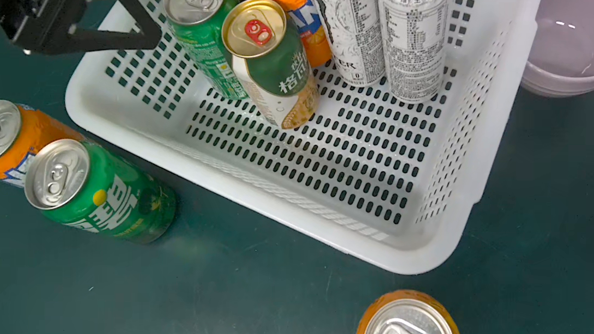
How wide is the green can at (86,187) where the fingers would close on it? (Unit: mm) To grasp the green can at (86,187), the gripper must open about 63 millimeters.
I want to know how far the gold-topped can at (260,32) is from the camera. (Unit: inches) Looking through the camera, the gold-topped can at (260,32) is about 11.6 inches away.
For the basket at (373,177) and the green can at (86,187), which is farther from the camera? Given the basket at (373,177) and the green can at (86,187), the farther one from the lens is the basket.
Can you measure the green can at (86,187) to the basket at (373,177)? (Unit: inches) The segment joining the green can at (86,187) and the basket at (373,177) has a length of 9.8 inches.
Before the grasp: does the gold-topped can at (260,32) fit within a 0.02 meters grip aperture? No
